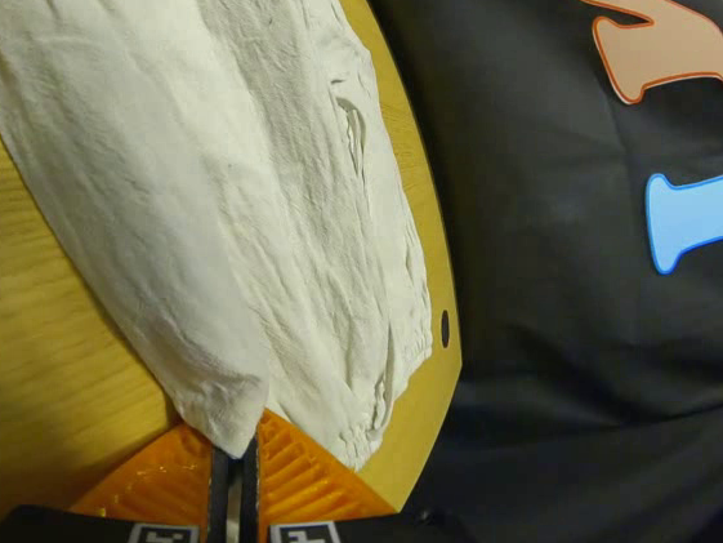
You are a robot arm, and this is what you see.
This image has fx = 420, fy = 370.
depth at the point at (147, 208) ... 9.1 cm
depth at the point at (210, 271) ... 10.7 cm
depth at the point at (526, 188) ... 62.1 cm
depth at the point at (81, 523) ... 5.4 cm
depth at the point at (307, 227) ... 17.2 cm
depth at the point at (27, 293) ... 7.2 cm
